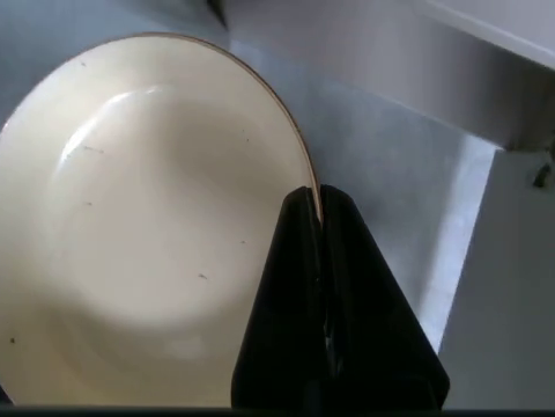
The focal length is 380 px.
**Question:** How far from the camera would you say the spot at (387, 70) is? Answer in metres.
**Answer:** About 0.503 metres.

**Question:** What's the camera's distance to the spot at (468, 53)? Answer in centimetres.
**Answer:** About 47.6 centimetres.

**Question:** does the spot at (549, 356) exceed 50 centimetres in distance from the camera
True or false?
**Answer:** False.

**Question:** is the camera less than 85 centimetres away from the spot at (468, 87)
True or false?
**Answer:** True.

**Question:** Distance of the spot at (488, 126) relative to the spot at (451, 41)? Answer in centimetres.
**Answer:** About 12.2 centimetres.

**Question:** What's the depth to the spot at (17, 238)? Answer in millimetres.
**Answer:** About 230 millimetres.

